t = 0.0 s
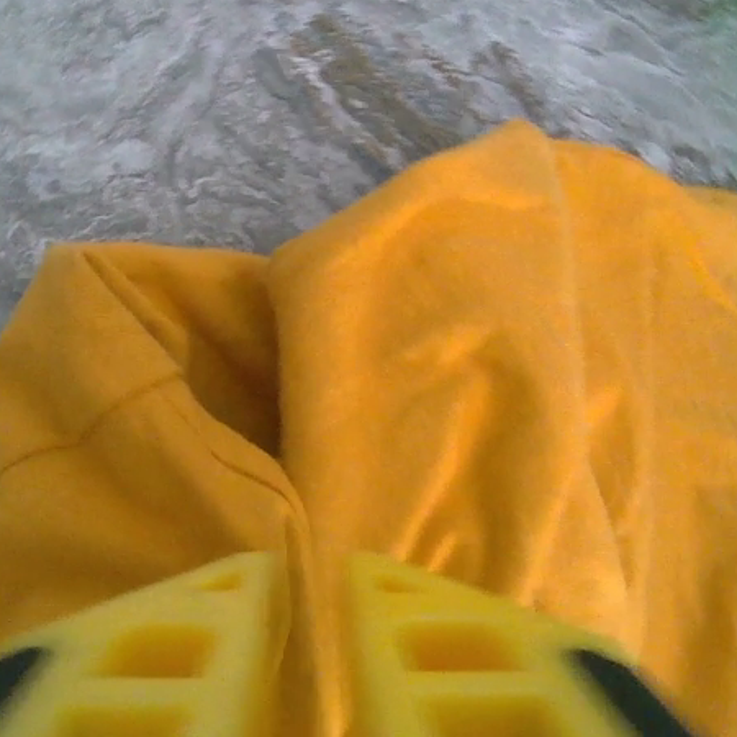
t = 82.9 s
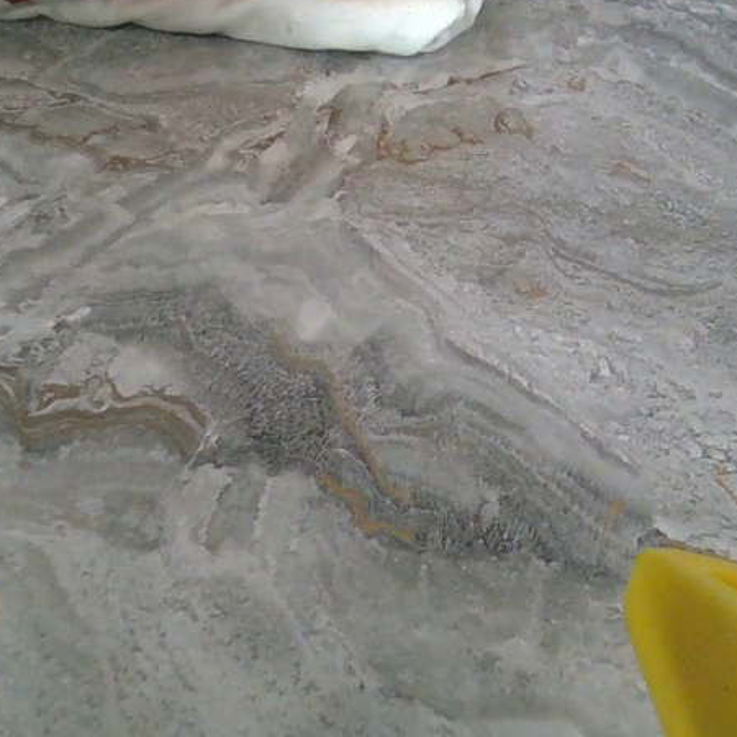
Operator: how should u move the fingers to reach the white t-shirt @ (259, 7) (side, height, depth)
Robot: left 1.9 cm, up 8.3 cm, forward 21.2 cm
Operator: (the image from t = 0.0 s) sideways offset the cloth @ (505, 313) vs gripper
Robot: right 4.0 cm
